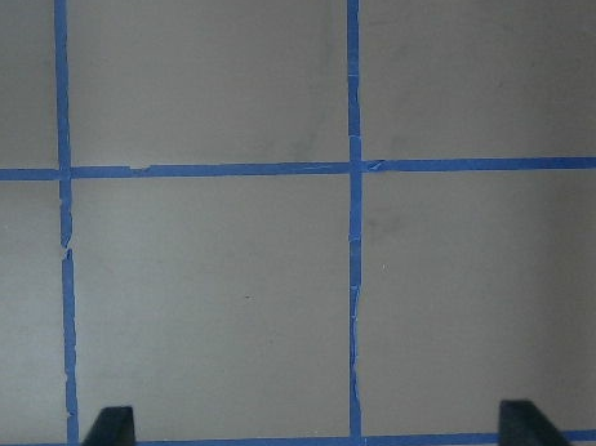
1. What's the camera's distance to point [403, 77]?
Around 50.3 cm.
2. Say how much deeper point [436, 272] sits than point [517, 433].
Just about 38.3 cm.
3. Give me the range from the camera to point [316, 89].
Estimated at 49.9 cm.
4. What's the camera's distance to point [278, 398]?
Roughly 52.3 cm from the viewpoint.
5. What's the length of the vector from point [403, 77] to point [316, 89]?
About 7.3 cm apart.
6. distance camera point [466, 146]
Point [466, 146] sits about 51.2 cm away.
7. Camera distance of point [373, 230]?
Around 51.4 cm.
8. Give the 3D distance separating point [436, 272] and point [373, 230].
The distance is about 6.6 cm.
